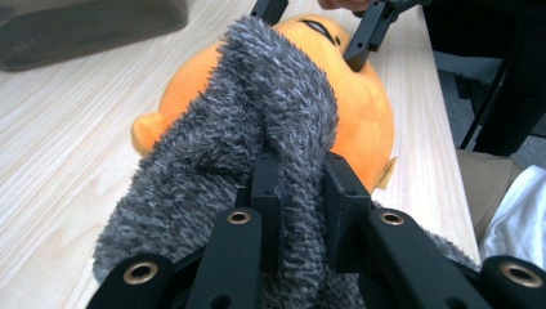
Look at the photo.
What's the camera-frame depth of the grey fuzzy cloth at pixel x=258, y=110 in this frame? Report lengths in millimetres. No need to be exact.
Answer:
94 mm
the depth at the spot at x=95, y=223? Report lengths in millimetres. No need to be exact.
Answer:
176 mm
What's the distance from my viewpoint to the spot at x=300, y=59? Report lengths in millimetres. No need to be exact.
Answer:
96 mm
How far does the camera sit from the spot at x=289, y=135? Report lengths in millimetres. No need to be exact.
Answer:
89 mm
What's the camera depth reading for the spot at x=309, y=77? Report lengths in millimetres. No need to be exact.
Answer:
95 mm
